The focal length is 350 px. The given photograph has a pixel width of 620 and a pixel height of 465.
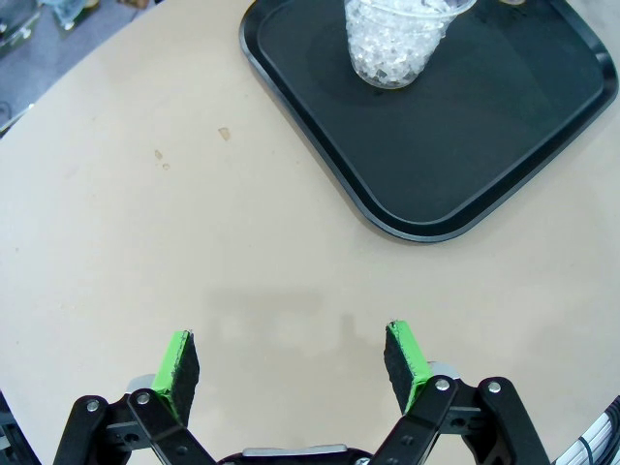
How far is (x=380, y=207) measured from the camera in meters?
0.246

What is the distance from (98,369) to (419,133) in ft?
1.078

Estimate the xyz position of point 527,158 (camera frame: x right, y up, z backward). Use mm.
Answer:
(176, 64, -241)

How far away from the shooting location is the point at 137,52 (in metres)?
0.280

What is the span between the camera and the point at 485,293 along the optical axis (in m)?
0.237

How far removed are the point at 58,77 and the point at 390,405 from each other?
1.927 metres

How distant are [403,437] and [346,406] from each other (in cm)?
18.0

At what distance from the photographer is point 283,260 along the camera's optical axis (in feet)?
0.819

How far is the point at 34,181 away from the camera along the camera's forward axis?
0.274 metres

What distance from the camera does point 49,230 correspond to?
0.875ft

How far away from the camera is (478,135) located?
0.246 m

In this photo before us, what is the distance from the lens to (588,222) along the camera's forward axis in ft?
0.770

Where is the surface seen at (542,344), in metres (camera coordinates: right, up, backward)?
(0.186, -0.085, -0.228)

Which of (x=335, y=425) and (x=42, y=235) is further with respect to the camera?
(x=42, y=235)

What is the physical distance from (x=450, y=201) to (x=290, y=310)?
5.56 inches

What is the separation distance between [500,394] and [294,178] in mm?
204

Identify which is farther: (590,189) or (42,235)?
(42,235)

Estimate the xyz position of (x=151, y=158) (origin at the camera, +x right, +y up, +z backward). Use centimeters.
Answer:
(-13.1, 6.5, -26.6)

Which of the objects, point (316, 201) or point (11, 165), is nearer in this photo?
point (316, 201)

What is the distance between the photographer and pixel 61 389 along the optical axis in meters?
0.250

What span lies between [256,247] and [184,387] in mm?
149
